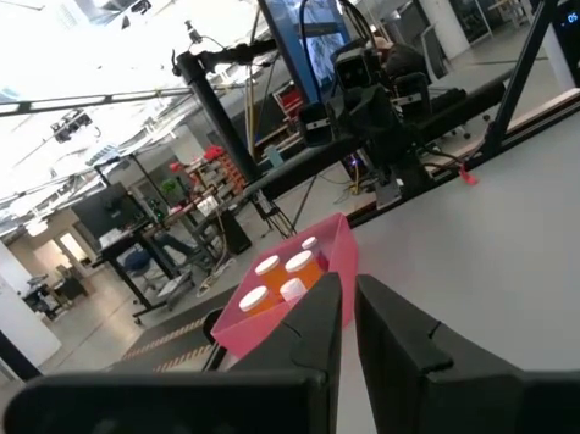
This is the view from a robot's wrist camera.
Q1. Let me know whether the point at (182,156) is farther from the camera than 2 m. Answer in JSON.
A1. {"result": true}

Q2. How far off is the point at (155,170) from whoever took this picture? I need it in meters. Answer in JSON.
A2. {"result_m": 3.92}

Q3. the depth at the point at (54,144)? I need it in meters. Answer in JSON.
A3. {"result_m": 3.99}

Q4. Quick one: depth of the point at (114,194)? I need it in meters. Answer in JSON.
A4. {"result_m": 3.73}

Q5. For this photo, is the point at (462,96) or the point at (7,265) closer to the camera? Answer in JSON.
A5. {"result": "point at (462,96)"}

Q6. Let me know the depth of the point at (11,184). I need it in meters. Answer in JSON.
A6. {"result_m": 3.98}

